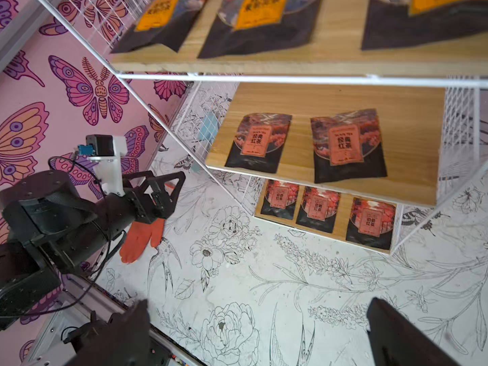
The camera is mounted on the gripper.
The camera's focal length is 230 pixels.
Distance from the fingertips to the orange-label tea bag at x=344, y=135: 24.3 centimeters.
